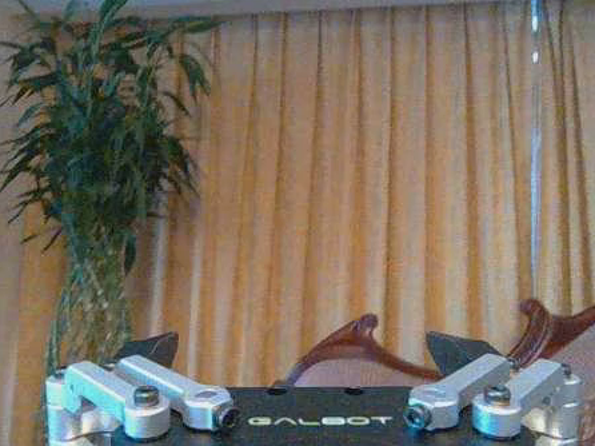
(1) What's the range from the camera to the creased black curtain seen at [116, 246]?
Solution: not visible
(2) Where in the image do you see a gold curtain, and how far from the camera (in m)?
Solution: [382, 186], 2.48 metres
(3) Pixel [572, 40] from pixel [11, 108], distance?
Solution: 2.72 metres
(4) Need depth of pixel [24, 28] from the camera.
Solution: 2.62 metres
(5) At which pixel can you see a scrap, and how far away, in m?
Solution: scrap not visible
